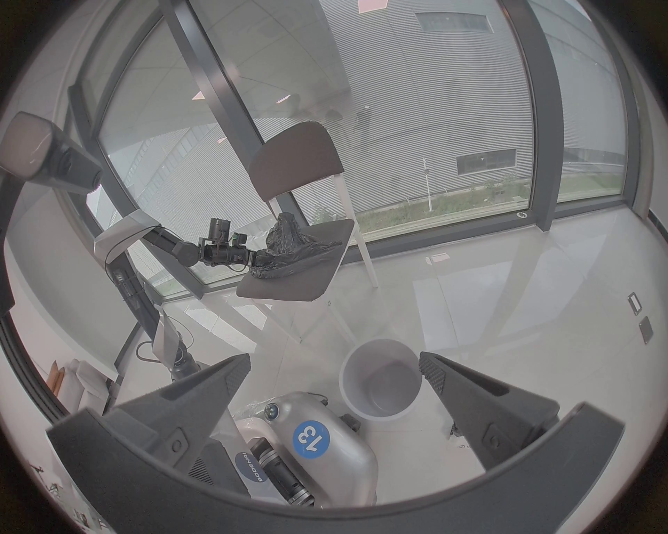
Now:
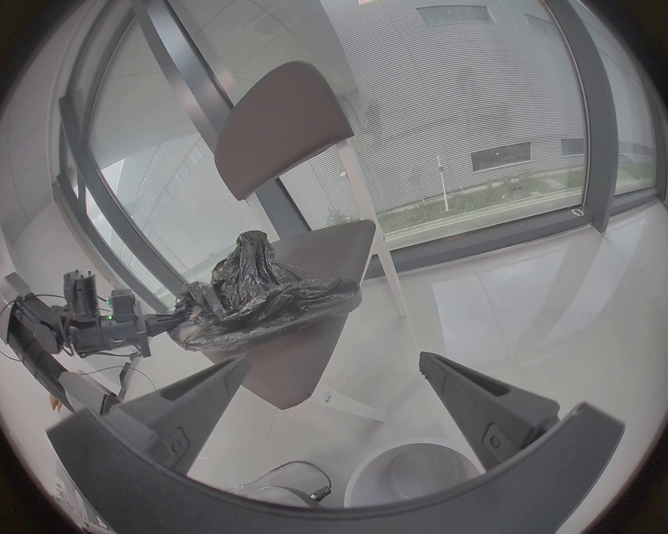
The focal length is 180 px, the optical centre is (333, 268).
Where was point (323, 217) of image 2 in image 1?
[318, 216]
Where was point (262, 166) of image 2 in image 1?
[285, 183]
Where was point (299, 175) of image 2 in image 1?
hidden
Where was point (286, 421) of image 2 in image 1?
[291, 364]
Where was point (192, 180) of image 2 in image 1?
[213, 181]
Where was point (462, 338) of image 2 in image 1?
[415, 299]
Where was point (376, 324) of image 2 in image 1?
[356, 293]
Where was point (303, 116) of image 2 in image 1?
[315, 159]
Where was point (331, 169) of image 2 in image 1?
[326, 182]
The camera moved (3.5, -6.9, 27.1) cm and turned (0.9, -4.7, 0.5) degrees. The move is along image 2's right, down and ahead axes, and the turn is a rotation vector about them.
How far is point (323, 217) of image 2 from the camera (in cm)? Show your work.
Match in image 1: (318, 216)
Lens distortion: small
Without the rotation = (318, 216) rotated by (-0.9, 4.7, -0.5) degrees = (332, 219)
Parallax in x = 332 − 323 = 9 px, too small to triangulate
Depth by eye ≈ 74.5 cm
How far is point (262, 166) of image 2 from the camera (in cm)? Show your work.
Match in image 1: (285, 183)
Lens distortion: too large to triangulate
Depth by eye ≈ 36.3 cm
